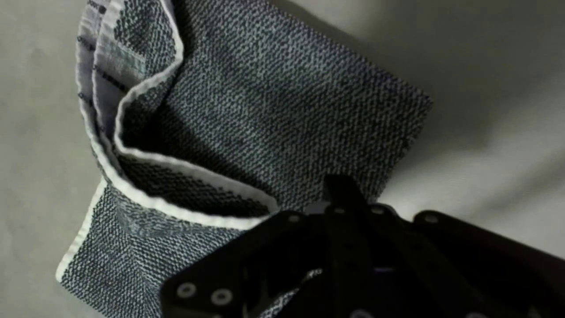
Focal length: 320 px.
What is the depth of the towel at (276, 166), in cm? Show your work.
Real size ≈ 18.3 cm
Edge pixels: (92, 150), (389, 177)
Apparent size = √((389 - 92)² + (177 - 150)²) = 298 px
Distance from the camera = focal length × real size / apparent size = 320 × 18.3 / 298 = 19.7 cm
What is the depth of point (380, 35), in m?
0.198
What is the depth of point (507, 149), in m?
0.180
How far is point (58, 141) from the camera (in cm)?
28.5
